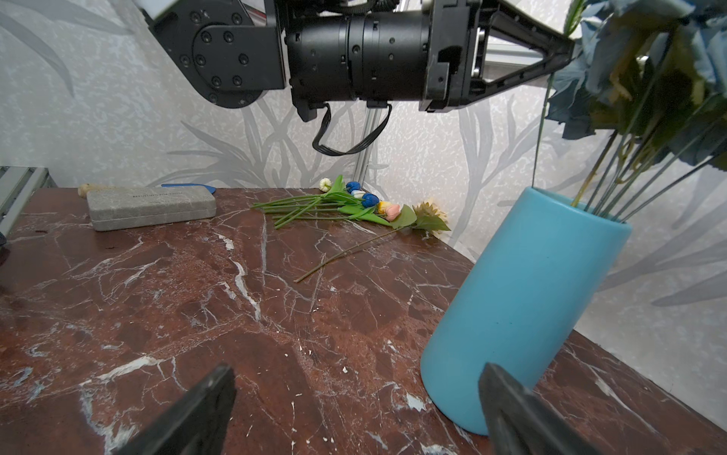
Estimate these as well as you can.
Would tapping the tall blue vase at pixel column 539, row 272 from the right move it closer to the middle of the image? Yes
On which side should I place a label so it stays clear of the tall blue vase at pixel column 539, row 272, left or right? Left
